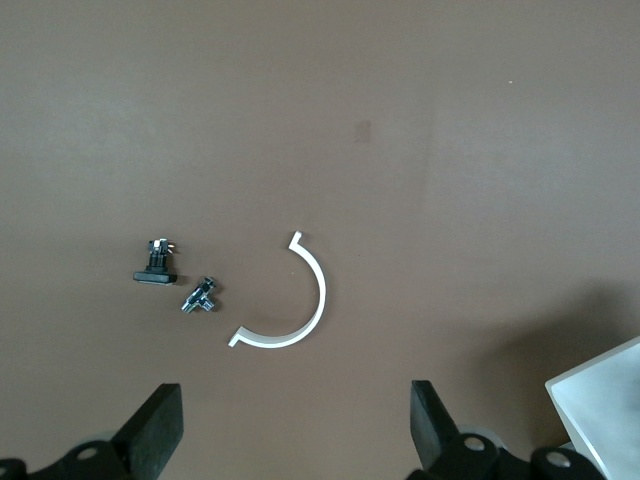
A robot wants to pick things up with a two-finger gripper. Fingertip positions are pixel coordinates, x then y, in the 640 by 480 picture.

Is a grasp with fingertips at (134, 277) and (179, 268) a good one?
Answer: Yes

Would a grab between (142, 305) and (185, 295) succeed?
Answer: No

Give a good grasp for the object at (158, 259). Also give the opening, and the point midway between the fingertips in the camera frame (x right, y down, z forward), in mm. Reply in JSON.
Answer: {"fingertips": [[131, 269], [174, 259]], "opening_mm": 66, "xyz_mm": [-247, 29, 561]}

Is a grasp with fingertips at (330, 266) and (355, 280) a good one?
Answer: No

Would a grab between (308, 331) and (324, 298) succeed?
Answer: No

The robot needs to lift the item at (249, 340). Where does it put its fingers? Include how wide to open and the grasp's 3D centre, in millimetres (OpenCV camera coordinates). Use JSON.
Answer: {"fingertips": [[305, 312], [323, 323]], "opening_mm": 31, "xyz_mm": [-12, 108, 571]}

